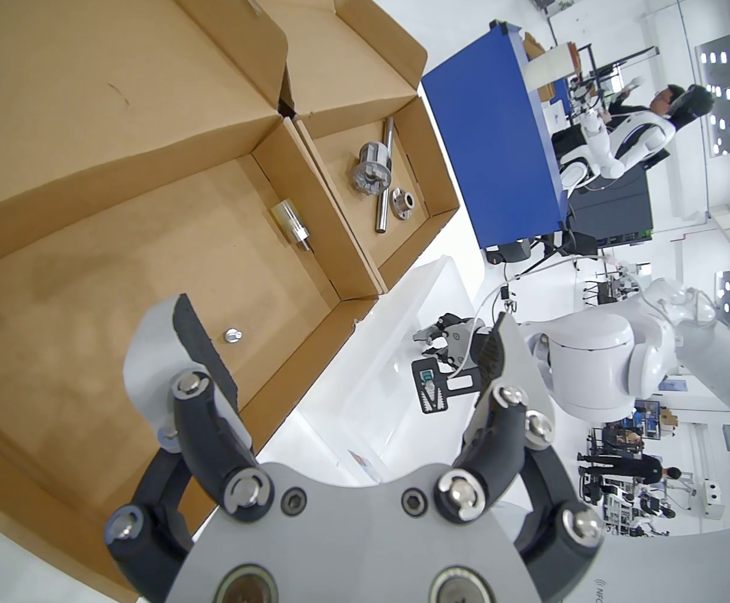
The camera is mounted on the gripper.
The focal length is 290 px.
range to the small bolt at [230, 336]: 25.3 cm
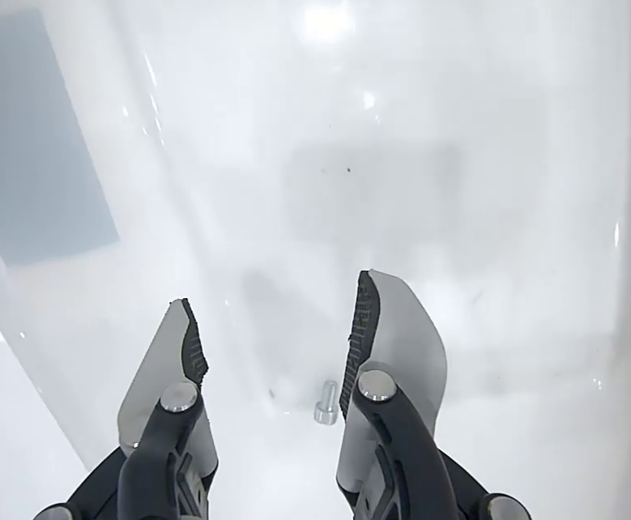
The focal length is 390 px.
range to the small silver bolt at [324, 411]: 20.1 cm
